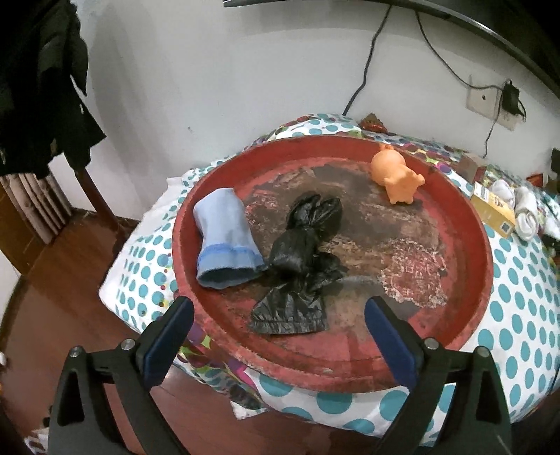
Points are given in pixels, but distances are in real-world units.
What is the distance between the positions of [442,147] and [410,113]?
10.7 centimetres

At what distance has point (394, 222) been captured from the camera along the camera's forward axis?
0.706ft

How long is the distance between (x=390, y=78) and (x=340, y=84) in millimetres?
114

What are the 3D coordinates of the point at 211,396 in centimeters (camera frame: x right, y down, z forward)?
(-23.4, 55.1, 57.1)

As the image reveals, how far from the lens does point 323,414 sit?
107 millimetres

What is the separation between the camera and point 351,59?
313mm

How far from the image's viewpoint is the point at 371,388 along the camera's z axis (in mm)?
85

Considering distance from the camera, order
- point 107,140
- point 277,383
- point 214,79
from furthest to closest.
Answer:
point 107,140 > point 214,79 > point 277,383

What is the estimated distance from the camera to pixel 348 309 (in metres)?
0.16

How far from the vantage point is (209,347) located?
0.486 ft

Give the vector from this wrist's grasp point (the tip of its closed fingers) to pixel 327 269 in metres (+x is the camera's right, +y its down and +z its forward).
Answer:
(0.035, -0.011, 0.023)

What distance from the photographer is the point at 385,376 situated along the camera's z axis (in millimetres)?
88

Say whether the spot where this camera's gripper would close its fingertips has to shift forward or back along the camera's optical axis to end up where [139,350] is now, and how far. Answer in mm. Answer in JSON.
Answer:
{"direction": "back", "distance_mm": 70}

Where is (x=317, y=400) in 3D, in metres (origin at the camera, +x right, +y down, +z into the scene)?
(0.026, 0.109, 0.113)

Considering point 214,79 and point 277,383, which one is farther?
point 214,79

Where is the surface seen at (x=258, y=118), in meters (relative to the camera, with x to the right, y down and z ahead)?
(-0.051, -0.300, 0.485)

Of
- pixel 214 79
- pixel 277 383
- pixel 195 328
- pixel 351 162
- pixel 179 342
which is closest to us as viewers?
pixel 179 342

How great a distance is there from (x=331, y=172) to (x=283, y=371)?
26.3 cm

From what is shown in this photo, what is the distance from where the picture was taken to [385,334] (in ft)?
0.27

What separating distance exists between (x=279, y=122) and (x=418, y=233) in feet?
1.39

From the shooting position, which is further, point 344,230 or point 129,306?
point 129,306

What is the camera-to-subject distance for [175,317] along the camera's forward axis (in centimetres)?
8.4

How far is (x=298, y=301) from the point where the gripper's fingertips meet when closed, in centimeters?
3.1

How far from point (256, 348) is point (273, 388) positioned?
0.107ft

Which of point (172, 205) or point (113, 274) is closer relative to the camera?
point (113, 274)

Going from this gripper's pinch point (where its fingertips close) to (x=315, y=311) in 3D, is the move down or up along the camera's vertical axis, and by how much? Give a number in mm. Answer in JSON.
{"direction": "down", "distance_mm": 21}

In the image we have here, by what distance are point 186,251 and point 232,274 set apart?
0.04 metres
